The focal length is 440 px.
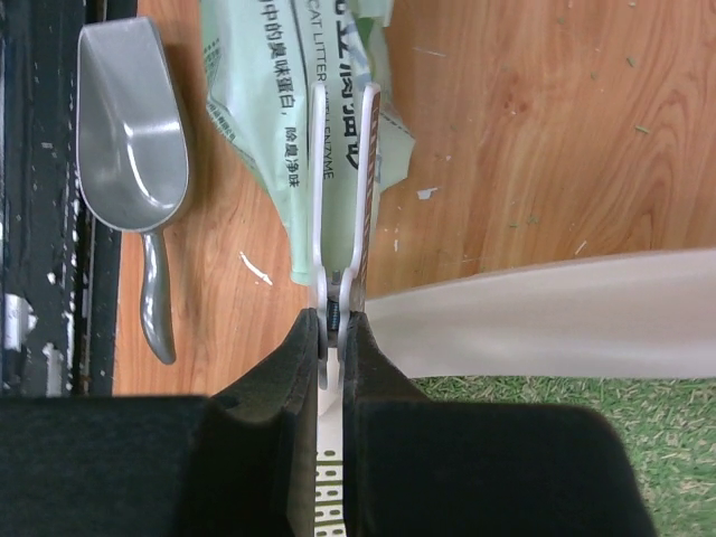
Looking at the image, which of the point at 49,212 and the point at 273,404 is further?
the point at 49,212

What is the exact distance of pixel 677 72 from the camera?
27.5 centimetres

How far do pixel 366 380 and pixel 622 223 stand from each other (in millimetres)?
278

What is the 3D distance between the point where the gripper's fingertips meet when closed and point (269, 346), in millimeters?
202

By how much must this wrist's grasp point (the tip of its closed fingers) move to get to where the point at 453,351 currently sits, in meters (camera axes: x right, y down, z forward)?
(0.053, 0.021, 0.055)

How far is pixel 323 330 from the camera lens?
12.8 centimetres

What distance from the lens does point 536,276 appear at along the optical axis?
0.223m

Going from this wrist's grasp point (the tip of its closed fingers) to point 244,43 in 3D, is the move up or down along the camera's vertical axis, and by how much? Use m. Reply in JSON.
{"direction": "up", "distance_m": 0.094}

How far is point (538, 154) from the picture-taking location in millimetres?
292

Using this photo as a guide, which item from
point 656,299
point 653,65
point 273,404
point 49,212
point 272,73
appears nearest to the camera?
point 273,404

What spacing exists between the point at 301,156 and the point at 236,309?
0.215 meters

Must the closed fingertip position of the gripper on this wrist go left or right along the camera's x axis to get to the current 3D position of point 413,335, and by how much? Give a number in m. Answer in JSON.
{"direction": "right", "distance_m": 0.036}

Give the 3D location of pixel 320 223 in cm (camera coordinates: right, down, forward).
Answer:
(-1.1, -1.4, 14.2)

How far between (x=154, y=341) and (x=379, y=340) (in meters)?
0.166

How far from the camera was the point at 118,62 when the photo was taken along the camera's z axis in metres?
0.295

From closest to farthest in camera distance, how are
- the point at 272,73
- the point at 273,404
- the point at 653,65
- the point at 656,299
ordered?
the point at 273,404, the point at 272,73, the point at 656,299, the point at 653,65

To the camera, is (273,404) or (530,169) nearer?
(273,404)

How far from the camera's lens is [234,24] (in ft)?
0.478

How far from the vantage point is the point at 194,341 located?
345mm

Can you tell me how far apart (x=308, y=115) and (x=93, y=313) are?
308 millimetres

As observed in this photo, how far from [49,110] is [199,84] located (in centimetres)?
12.3

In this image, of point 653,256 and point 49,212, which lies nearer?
point 653,256

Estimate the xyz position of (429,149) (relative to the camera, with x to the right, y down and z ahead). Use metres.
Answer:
(0.051, -0.080, 0.300)

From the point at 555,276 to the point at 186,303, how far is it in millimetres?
264

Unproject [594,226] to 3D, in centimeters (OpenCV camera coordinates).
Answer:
(16.4, -2.7, 29.5)

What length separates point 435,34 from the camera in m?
0.289

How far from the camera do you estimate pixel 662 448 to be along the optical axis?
0.978 ft
